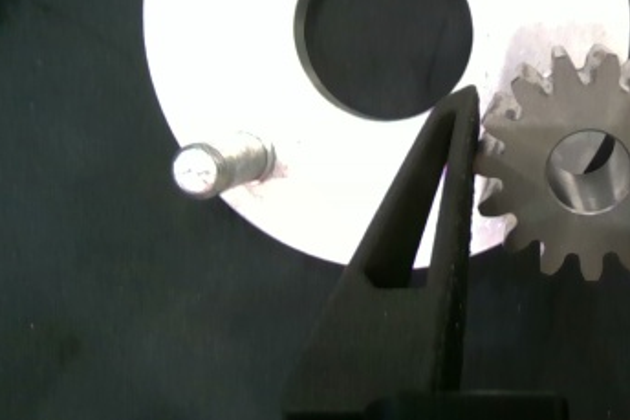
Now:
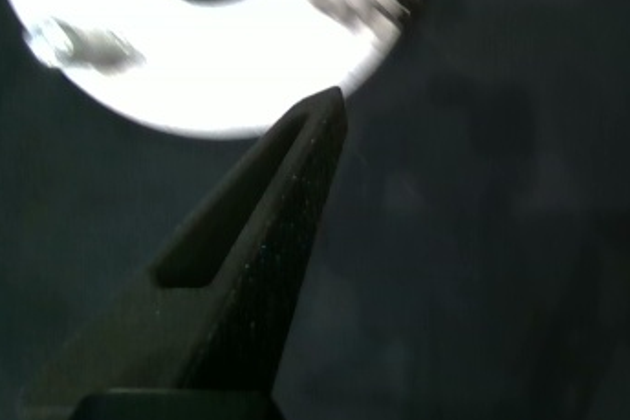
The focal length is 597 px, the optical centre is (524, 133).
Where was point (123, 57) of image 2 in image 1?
[268, 169]
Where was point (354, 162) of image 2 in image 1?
[509, 313]
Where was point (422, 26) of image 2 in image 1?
hidden
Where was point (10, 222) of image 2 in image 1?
[130, 319]
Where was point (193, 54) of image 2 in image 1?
[345, 172]
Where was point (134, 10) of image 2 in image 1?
[286, 113]
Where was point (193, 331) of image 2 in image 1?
on the gripper
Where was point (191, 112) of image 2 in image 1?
[335, 237]
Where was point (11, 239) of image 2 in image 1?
[130, 337]
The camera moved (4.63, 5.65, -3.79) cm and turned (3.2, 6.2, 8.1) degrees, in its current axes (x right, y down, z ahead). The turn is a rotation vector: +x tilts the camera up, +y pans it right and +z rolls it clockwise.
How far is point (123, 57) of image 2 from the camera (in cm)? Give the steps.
In image 1: (268, 169)
Lens distortion: small
Without the rotation = (268, 169) rotated by (-3.2, -6.2, -8.1) degrees = (196, 248)
Shift in y = 248 - 57 = 191 px
Pixels from centre = 248 - 133 = 115 px
Depth = (focal length * move down - pixels from centre * move ahead) / shift = (597 * 5.65 - 115 * (-3.79)) / 191 = (3373.05 - (-435.85)) / 191 = 3808.9 / 191 = 19.9 cm
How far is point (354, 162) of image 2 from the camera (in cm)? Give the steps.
In image 1: (509, 313)
Lens distortion: small
Without the rotation = (509, 313) rotated by (-3.2, -6.2, -8.1) degrees = (472, 356)
Shift in y = 356 - 162 = 194 px
Pixels from centre = 356 - 133 = 223 px
Depth = (focal length * move down - pixels from centre * move ahead) / shift = (597 * 5.65 - 223 * (-3.79)) / 194 = (3373.05 - (-845.17)) / 194 = 4218.22 / 194 = 21.7 cm
